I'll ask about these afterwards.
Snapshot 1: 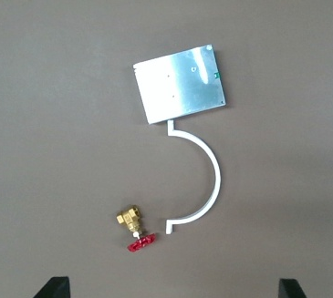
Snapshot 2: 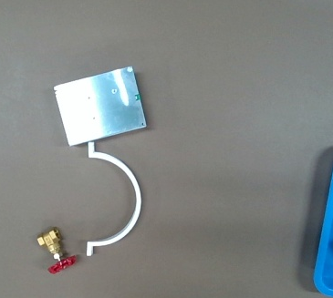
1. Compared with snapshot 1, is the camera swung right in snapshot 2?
yes
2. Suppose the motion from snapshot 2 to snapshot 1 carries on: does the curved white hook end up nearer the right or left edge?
right
